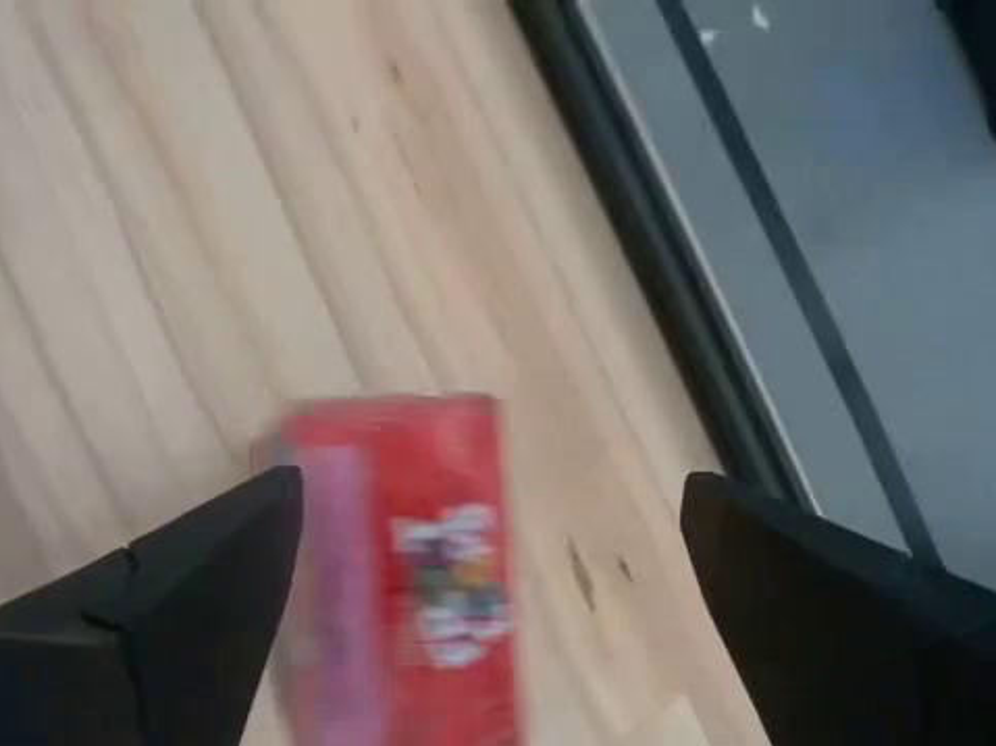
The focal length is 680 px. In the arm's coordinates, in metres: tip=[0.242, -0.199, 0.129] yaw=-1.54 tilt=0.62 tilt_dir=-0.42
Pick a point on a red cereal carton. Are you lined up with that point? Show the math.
Red cereal carton: pixel (394, 647)
Going straight down, the gripper lands at: (459, 496)
Error right in the image ≈ -0.012 m
Error up in the image ≈ -0.028 m
Image right, in the arm's axes = (cos(yaw), sin(yaw)) = (cos(-1.54), sin(-1.54)) = (0.031, -1.000)
Image up, in the arm's axes = (-sin(yaw), cos(yaw)) = (1.000, 0.031)
Move = error right × image right + error up × image up = -0.012 × (0.031, -1.000) + (-0.028) × (1.000, 0.031) = (-0.028, 0.011) m
Goal = tip + move = (0.242, -0.199) + (-0.028, 0.011) = (0.214, -0.188) m
Distance to move = √((-0.028)² + 0.011²) = 0.030 m
Lined up (within 0.02 m)? 0.030 ≥ 0.02, so no
